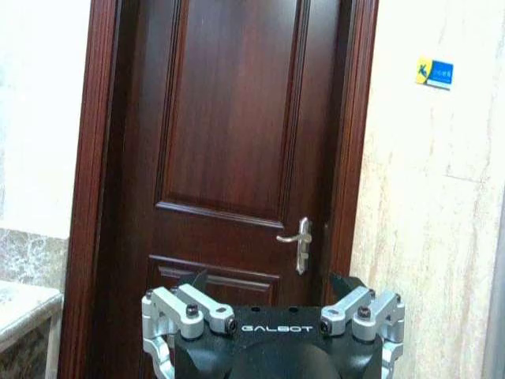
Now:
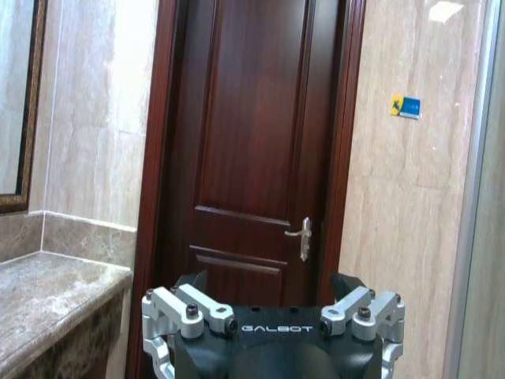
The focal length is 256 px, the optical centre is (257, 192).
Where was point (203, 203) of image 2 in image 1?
[167, 199]
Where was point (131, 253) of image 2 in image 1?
[60, 269]
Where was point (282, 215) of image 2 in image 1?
[273, 215]
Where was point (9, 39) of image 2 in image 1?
out of view
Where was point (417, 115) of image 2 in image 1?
[449, 84]
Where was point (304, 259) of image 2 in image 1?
[301, 271]
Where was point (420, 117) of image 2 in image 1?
[452, 86]
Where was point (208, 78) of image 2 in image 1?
[174, 30]
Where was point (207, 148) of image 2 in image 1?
[172, 125]
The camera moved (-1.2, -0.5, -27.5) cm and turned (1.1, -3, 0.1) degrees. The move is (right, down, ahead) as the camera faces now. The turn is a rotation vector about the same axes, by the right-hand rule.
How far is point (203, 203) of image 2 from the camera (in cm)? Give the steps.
In image 1: (167, 199)
Lens distortion: small
Corrected for the turn = (167, 199) rotated by (-1.1, 3, -0.1) degrees = (182, 204)
Parallax in x = 182 - 203 = -21 px
Pixels from centre = 182 - 257 = -75 px
Depth = (focal length * move right - pixels from centre * move ahead) / parallax = (256 * (-1.2) - (-75) * (-27.5)) / (-21) = (-307.2 - 2062.5) / (-21) = -2369.7 / (-21) = 112.8 cm
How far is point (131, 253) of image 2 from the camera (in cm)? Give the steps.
In image 1: (60, 269)
Lens distortion: small, but non-square pixels can throw off triangulation
Depth: about 100.7 cm
